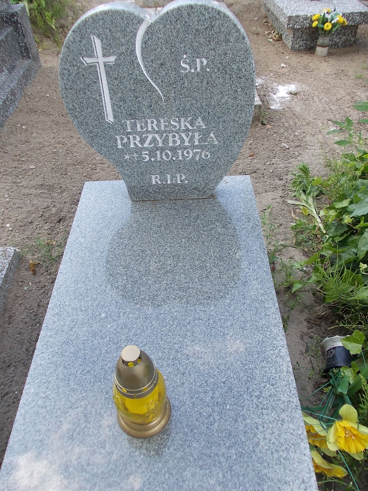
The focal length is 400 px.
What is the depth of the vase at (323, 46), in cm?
273.4
